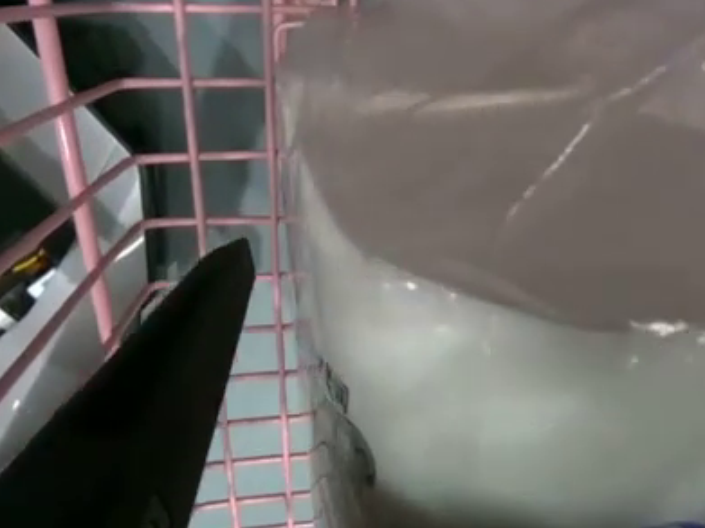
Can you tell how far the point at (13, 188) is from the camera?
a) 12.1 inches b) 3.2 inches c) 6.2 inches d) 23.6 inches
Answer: d) 23.6 inches
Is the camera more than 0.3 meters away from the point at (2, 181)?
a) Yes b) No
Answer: a) Yes
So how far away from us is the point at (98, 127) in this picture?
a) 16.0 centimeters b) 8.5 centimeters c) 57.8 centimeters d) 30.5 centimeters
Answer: c) 57.8 centimeters
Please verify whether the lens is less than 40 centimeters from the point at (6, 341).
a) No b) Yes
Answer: a) No
